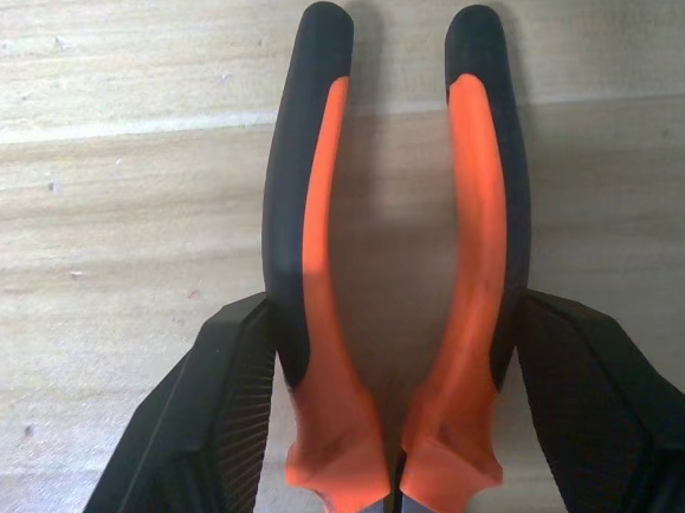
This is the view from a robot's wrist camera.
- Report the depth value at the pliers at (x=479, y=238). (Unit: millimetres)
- 87 millimetres
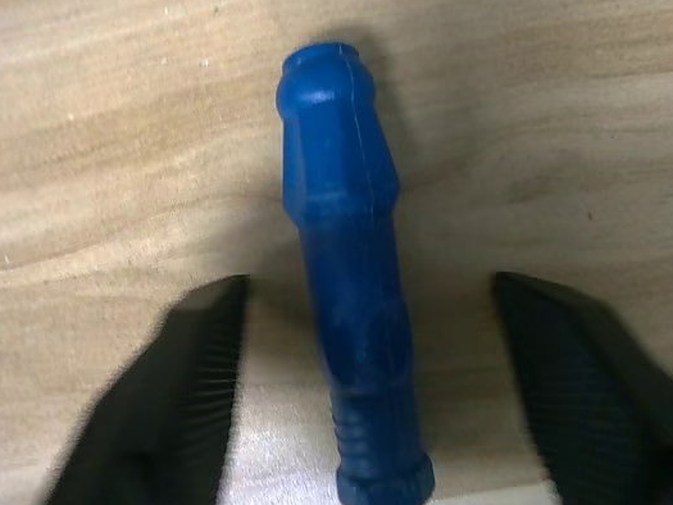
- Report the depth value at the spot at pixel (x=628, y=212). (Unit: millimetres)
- 102 millimetres
